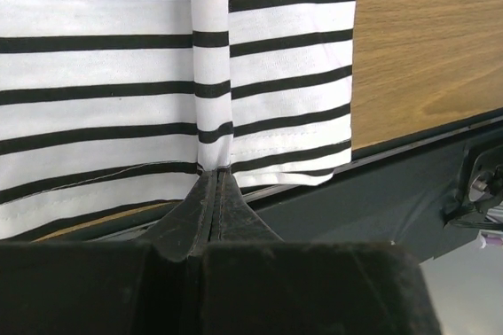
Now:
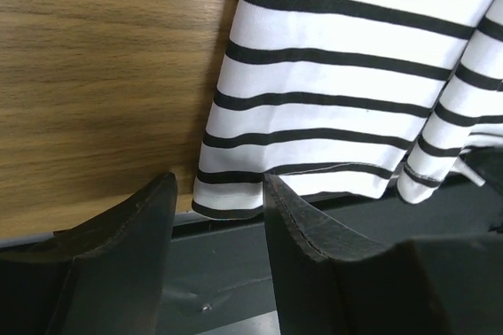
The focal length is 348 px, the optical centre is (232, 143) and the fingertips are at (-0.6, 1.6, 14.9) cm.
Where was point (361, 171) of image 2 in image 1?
[167, 171]
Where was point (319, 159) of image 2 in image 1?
[92, 167]
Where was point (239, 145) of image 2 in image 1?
out of view
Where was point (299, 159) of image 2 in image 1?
[62, 170]
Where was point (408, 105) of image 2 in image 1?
[165, 82]
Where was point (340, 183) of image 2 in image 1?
[146, 190]
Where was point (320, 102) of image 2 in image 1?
[49, 98]
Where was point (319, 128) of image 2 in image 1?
[70, 130]
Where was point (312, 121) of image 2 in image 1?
[54, 122]
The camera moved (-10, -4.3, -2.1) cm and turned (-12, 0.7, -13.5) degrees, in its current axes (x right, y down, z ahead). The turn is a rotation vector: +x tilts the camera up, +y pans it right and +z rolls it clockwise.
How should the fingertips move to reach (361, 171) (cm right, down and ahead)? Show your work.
Same point in image 1: (167, 171)
Lens distortion: small
Corrected for the turn = (167, 171) rotated by (12, -0.7, 13.5) degrees = (166, 82)
Shift in x = 166 - 361 = -195 px
Pixels from centre = 166 - 232 = -66 px
Depth = (focal length * move right - pixels from centre * move ahead) / shift = (348 * (-10) - (-66) * (-2.1)) / (-195) = (-3480 - 138.6) / (-195) = -3618.6 / (-195) = 18.6 cm
Right of the camera = (x - centre x) * depth / focal length = (361 - 232) * 18.6 / 348 = 6.9 cm
Down from the camera = (y - centre y) * depth / focal length = (171 - 143) * 18.6 / 348 = 1.5 cm
Offset = (right, down, depth) - fingertips = (6.9, 1.5, 18.6) - (-0.6, 1.6, 14.9) = (7.5, -0.1, 3.7) cm
Would the fingertips close on that exact spot? no
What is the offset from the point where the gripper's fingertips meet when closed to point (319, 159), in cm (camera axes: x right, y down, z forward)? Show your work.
Same point in image 1: (92, 167)
Lens distortion: small
Corrected for the turn = (92, 167) rotated by (12, -0.7, 13.5) degrees = (91, 60)
Shift in x = 91 - 319 = -228 px
Pixels from centre = 91 - 232 = -141 px
Depth = (focal length * move right - pixels from centre * move ahead) / shift = (348 * (-10) - (-141) * (-2.1)) / (-228) = (-3480 - 296.1) / (-228) = -3776.1 / (-228) = 16.6 cm
Right of the camera = (x - centre x) * depth / focal length = (319 - 232) * 16.6 / 348 = 4.2 cm
Down from the camera = (y - centre y) * depth / focal length = (159 - 143) * 16.6 / 348 = 0.8 cm
Offset = (right, down, depth) - fingertips = (4.2, 0.8, 16.6) - (-0.6, 1.6, 14.9) = (4.8, -0.8, 1.7) cm
Would the fingertips close on that exact spot? no
